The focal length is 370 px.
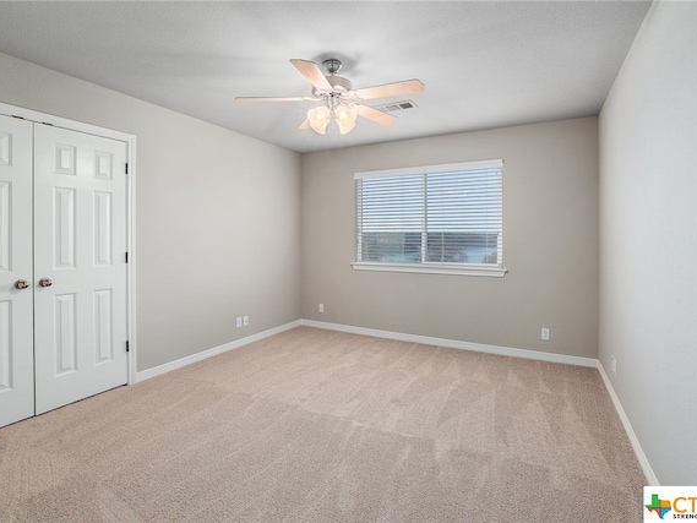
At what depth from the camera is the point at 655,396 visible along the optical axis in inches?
75.2

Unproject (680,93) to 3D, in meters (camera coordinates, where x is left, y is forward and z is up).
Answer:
(-1.46, 1.58, 0.74)

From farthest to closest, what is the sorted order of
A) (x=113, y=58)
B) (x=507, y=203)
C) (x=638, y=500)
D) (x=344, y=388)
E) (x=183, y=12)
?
(x=507, y=203) > (x=344, y=388) > (x=113, y=58) > (x=183, y=12) > (x=638, y=500)

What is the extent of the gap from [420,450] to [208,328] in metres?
2.82

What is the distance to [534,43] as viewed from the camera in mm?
2347

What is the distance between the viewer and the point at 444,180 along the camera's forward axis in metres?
4.54

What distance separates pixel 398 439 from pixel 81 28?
3.27 meters

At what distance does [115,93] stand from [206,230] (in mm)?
1491

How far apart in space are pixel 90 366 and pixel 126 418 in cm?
73

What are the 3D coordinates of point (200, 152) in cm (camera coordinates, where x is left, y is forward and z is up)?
(159, 405, 118)

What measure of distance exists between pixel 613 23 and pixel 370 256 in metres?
3.53

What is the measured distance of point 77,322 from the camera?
3.12 meters

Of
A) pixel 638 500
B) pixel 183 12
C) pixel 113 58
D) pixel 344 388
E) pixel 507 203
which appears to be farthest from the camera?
pixel 507 203

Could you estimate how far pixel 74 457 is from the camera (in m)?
2.29

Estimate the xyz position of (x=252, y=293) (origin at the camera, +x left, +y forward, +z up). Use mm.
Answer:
(1224, 4812, -411)

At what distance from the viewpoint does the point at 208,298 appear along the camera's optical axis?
13.8 ft

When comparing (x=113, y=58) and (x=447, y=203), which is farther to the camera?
(x=447, y=203)

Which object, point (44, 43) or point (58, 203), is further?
point (58, 203)

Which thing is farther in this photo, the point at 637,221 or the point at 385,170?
the point at 385,170

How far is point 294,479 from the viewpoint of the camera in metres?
2.05

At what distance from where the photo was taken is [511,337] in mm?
4190

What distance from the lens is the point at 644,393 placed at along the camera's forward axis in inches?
82.7

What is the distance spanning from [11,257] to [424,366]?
3.57m
